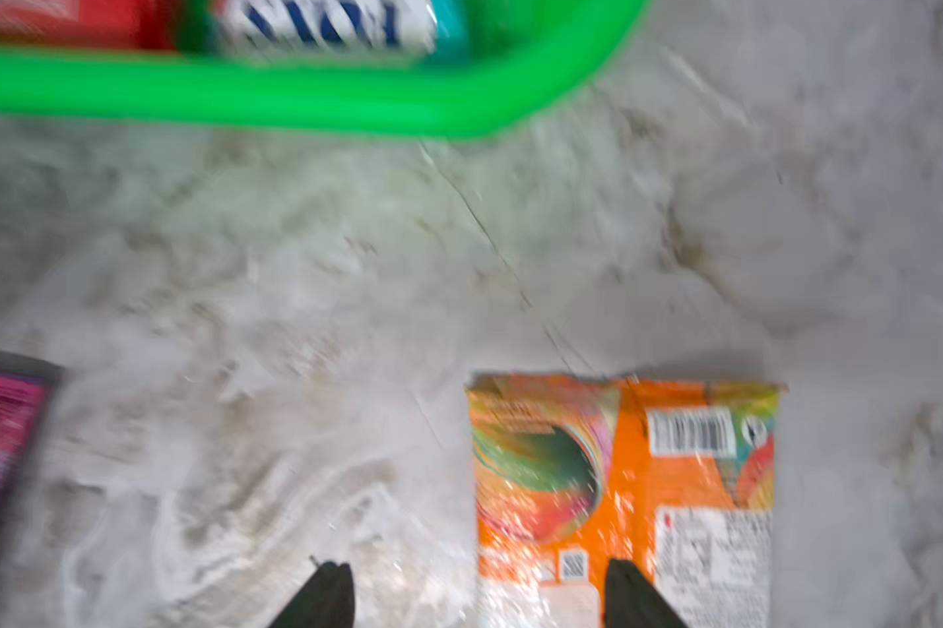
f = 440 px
* **the end orange bag at <626, 469> L/R of the fingertips:** right
* **the end orange bag at <626, 469> forward distance from tips along the gripper's axis:** 81mm
